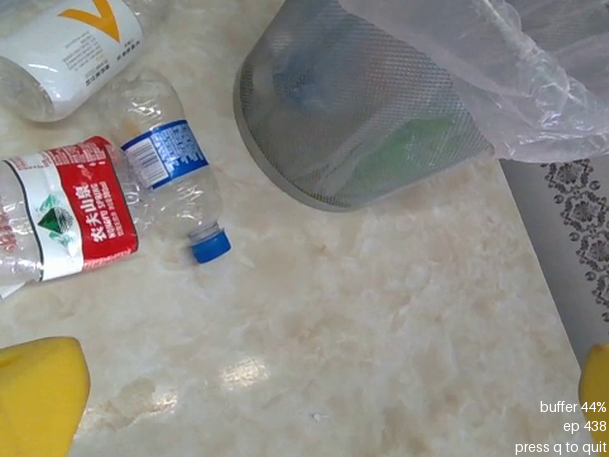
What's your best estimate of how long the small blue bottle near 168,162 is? roughly 16.0 cm
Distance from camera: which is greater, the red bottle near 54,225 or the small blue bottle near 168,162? the small blue bottle
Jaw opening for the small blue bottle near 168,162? roughly 5.4 cm
